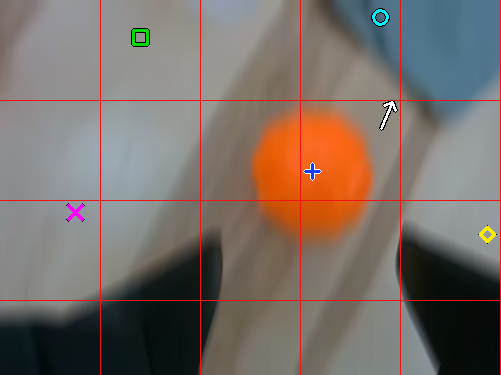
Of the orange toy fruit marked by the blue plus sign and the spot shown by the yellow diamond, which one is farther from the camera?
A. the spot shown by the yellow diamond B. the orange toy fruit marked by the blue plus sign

A. the spot shown by the yellow diamond

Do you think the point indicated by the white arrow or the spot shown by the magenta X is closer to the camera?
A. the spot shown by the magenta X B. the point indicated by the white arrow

A. the spot shown by the magenta X

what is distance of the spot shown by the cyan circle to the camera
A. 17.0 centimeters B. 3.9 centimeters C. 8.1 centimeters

A. 17.0 centimeters

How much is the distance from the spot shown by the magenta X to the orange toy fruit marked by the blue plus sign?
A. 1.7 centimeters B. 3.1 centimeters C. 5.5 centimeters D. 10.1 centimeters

D. 10.1 centimeters

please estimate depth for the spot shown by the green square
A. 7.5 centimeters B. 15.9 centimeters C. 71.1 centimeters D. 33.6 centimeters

B. 15.9 centimeters

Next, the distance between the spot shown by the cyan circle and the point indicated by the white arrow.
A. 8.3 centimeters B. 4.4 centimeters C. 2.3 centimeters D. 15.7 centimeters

B. 4.4 centimeters

